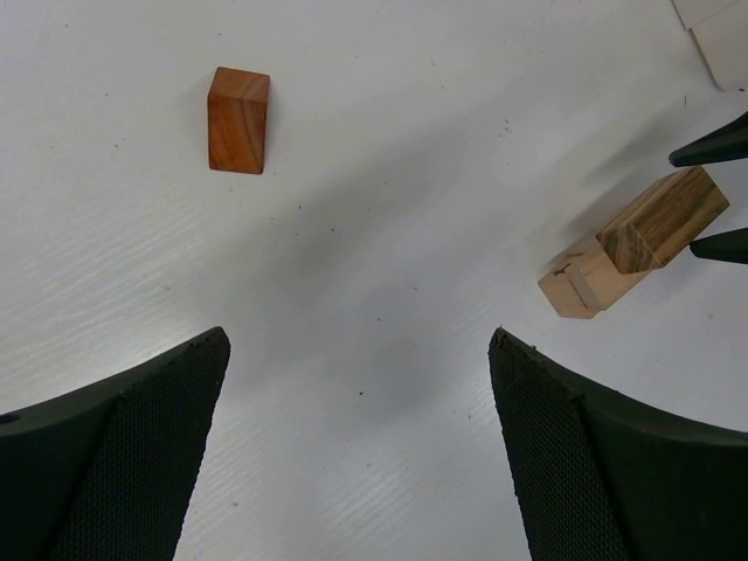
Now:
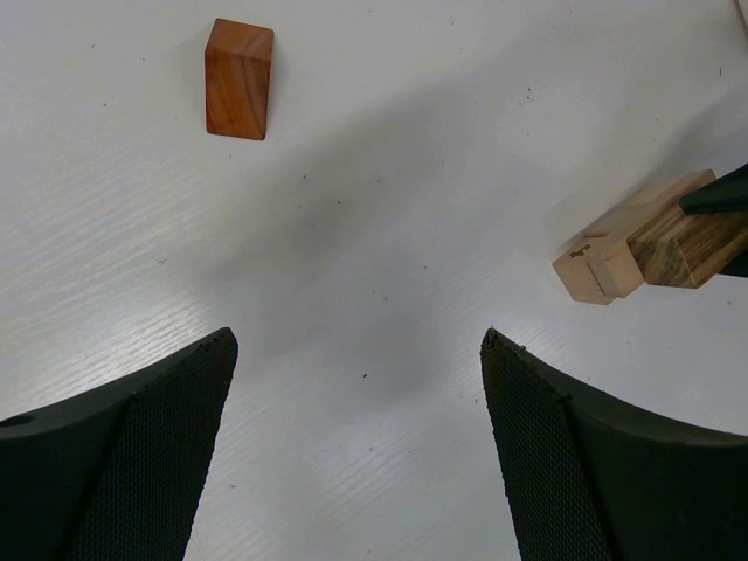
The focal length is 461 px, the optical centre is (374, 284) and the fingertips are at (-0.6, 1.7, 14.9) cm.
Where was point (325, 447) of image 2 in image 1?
[324, 463]
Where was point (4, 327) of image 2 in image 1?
[18, 353]
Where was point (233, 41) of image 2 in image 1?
[233, 86]
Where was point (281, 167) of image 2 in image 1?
[278, 199]
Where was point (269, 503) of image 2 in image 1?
[270, 520]
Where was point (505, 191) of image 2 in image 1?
[489, 215]
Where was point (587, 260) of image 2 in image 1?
[568, 276]
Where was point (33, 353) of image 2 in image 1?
[45, 377]
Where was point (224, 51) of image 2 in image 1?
[225, 95]
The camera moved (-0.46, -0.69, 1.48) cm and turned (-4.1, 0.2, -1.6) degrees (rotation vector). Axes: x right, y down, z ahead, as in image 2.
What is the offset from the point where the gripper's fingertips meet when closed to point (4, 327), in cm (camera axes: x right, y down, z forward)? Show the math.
In image 1: (18, 353)
Lens distortion: small
With the camera's turn undone = (18, 353) rotated by (4.1, -0.2, 1.6) degrees = (17, 310)
Parallax in y = 310 - 327 = -17 px
Pixels from centre = 310 - 284 = 26 px
Depth = (focal length × move down - pixels from centre × move ahead) / parallax = (461 × (-0.69) - 26 × 1.48) / (-17) = (-318.09 - 38.48) / (-17) = -356.57 / (-17) = 21.0 cm
Right of the camera ≈ -17.1 cm
Down from the camera ≈ 2.0 cm
From the fingertips = (right, down, depth) - fingertips = (-17.1, 2.0, 21.0) - (-0.6, 1.7, 14.9) = (-16.5, 0.3, 6.1) cm
Would closing now pinch that exact spot? no
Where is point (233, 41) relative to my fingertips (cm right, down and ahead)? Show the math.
In image 1: (233, 86)
Lens distortion: small
With the camera's turn undone = (233, 86) rotated by (4.1, -0.2, 1.6) degrees = (233, 41)
Parallax in x = 233 - 233 = 0 px, too small to triangulate
Depth by eye ≈ 21.8 cm
Right of the camera = (x - centre x) × depth / focal length = (233 - 374) × 21.8 / 461 = -6.7 cm
Down from the camera = (y - centre y) × depth / focal length = (41 - 284) × 21.8 / 461 = -11.5 cm
From the fingertips = (right, down, depth) - fingertips = (-6.7, -11.5, 21.8) - (-0.6, 1.7, 14.9) = (-6.1, -13.2, 6.9) cm
Would closing now pinch that exact spot? no
